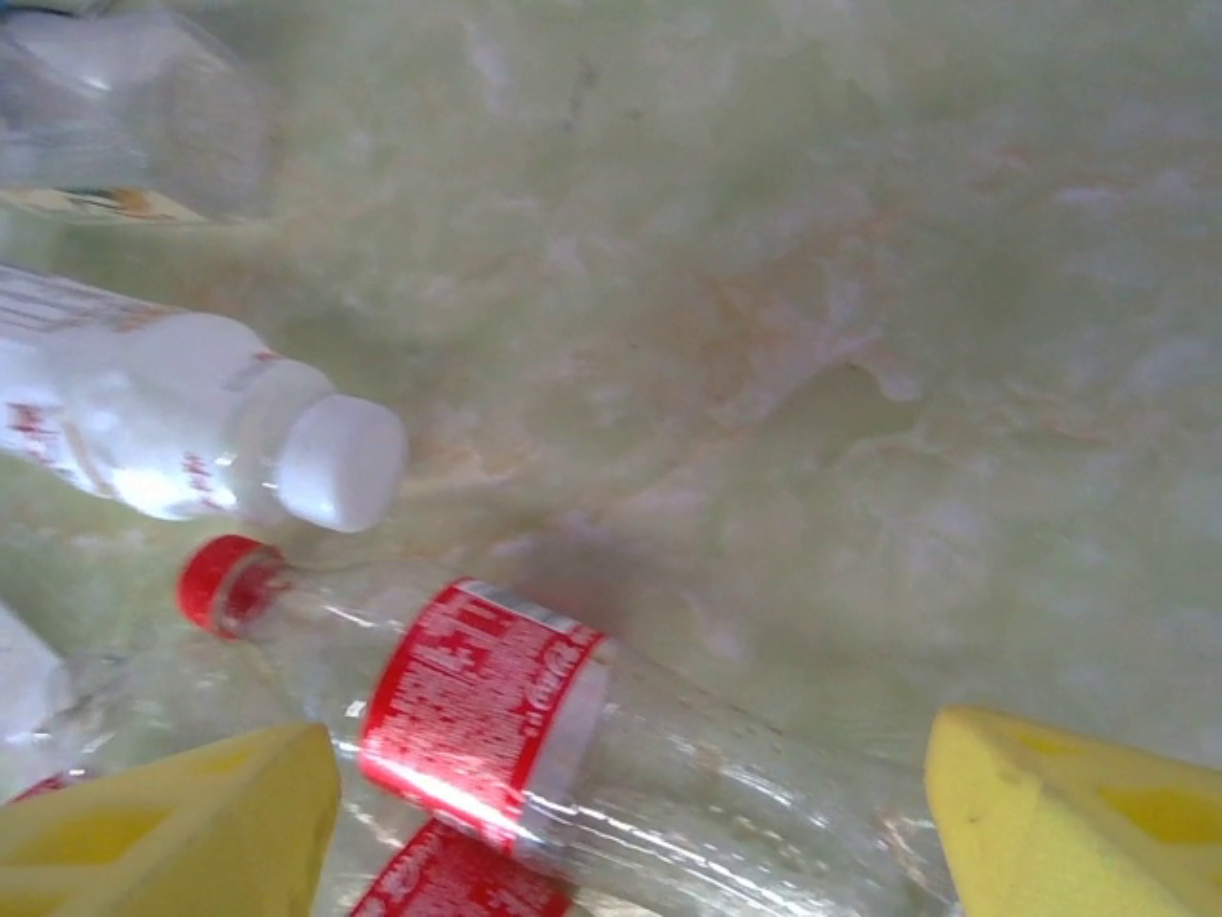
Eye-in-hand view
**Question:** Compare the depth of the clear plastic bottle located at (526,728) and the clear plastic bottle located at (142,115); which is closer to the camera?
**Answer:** The clear plastic bottle located at (526,728), by the look of it.

